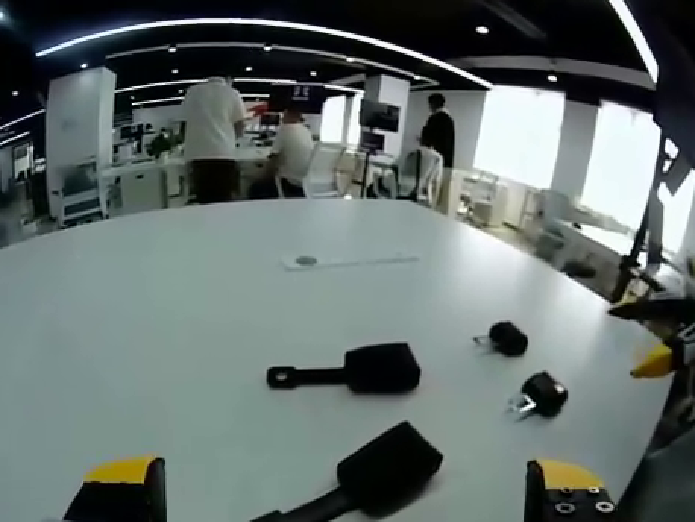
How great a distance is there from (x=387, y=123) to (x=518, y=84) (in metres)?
2.293

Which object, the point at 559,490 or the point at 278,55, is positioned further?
the point at 278,55

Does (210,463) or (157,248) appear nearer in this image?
(210,463)

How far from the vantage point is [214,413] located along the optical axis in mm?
262

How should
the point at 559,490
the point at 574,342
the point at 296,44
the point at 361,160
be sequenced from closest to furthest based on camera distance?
the point at 559,490 < the point at 574,342 < the point at 361,160 < the point at 296,44

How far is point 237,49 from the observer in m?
4.502

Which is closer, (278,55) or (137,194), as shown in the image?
(137,194)

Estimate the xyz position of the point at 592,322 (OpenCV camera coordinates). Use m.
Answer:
(0.507, 0.105, 0.515)

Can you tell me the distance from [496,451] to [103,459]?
370 millimetres

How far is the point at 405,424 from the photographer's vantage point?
24.1 centimetres

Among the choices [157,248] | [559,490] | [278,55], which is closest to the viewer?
[559,490]

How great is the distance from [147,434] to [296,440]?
142 millimetres

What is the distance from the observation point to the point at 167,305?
426 mm

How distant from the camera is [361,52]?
4.662m

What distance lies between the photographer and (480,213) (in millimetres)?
4094

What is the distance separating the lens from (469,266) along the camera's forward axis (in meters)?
0.699

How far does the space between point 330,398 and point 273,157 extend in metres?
2.918

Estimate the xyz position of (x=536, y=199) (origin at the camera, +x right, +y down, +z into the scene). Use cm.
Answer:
(253.3, -91.4, 377.9)

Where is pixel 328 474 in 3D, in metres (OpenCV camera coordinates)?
(-0.015, 0.171, 0.218)

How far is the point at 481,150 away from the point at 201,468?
545.0cm

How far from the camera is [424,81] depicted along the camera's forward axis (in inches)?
215.48

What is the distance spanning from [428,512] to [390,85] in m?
6.423

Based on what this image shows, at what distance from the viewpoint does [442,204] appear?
3.980 m
